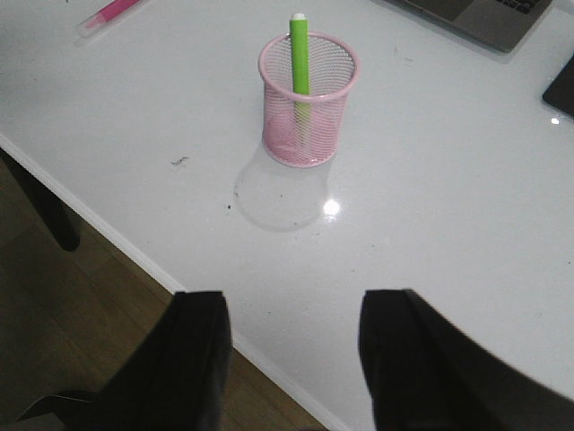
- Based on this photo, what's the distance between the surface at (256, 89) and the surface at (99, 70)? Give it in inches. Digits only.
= 7.2
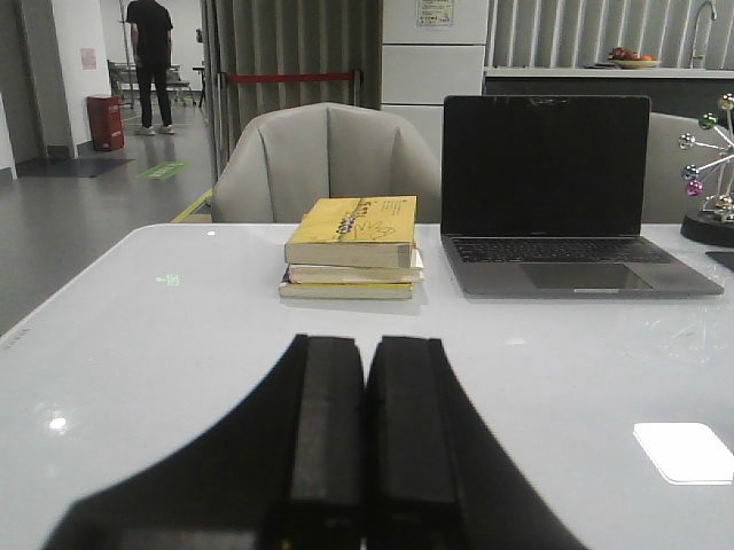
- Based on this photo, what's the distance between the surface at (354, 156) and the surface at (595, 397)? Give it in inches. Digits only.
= 33.1
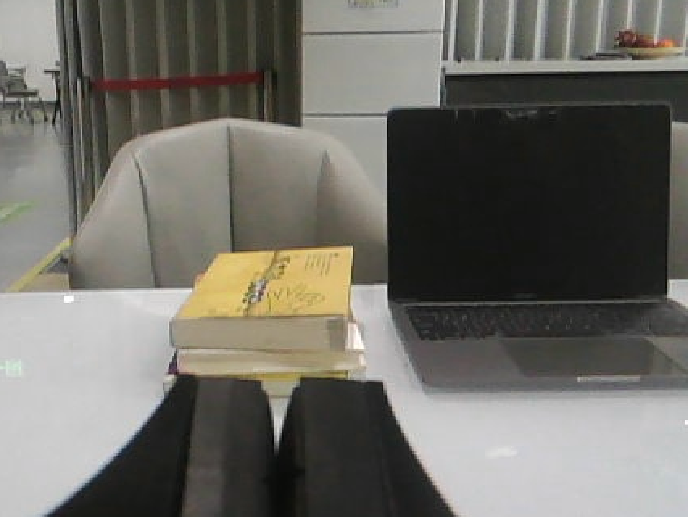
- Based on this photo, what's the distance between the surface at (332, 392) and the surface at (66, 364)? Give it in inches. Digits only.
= 25.7
